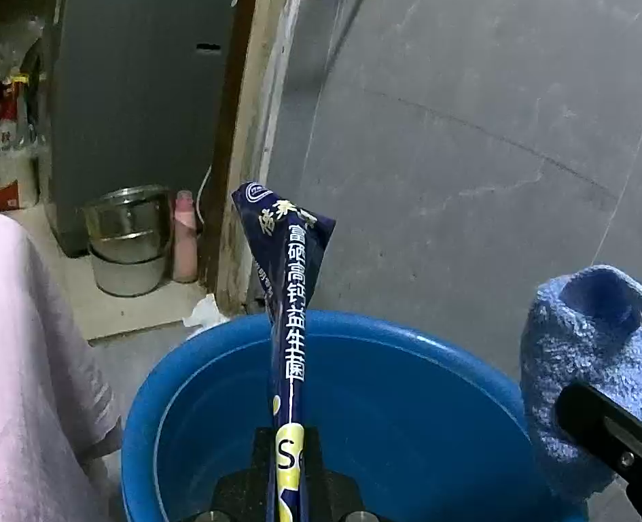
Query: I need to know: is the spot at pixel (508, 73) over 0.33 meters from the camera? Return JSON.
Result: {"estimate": true}
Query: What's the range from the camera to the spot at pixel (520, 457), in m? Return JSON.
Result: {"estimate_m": 0.238}
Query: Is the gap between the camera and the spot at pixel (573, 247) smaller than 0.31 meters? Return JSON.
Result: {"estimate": false}
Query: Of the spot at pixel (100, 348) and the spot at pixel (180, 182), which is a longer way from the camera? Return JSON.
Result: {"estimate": "spot at pixel (180, 182)"}
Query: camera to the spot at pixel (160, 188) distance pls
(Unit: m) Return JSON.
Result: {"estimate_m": 0.927}
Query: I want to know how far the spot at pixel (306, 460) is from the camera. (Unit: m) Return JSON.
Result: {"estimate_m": 0.090}
